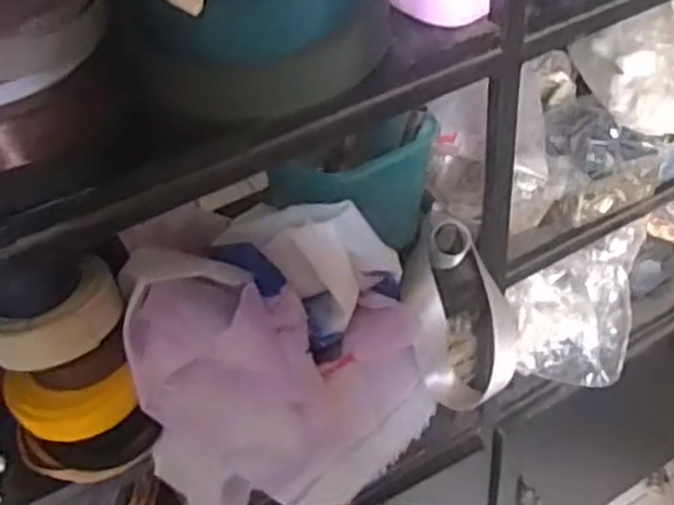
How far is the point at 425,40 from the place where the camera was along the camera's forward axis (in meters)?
0.583

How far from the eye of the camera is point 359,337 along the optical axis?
72.1cm

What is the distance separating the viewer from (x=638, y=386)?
1.565 meters

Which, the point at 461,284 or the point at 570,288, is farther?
the point at 570,288

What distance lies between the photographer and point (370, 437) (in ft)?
2.513

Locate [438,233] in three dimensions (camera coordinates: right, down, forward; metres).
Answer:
(0.102, -0.020, 0.803)

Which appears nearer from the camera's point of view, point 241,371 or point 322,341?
point 241,371

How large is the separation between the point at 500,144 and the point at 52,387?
0.410 m

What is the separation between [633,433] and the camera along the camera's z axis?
1574mm

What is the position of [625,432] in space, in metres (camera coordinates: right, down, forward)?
(0.571, 0.354, 1.572)

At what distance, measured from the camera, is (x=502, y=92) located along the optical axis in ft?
2.094

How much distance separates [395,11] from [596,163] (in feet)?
0.935

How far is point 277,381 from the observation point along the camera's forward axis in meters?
0.640

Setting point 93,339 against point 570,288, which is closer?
point 93,339

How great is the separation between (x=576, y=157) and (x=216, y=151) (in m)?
0.392

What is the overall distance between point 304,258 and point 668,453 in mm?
1183

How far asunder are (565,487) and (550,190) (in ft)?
3.187

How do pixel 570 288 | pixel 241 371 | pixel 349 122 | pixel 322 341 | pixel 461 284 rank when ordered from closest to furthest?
pixel 349 122, pixel 241 371, pixel 322 341, pixel 461 284, pixel 570 288

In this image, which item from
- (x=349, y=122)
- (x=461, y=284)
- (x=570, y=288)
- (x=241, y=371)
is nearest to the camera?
(x=349, y=122)

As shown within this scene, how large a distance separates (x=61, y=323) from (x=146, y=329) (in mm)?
66

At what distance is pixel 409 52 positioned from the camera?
1.898ft

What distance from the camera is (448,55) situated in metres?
0.585

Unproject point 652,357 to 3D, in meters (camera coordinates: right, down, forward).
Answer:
(0.623, 0.206, 1.563)
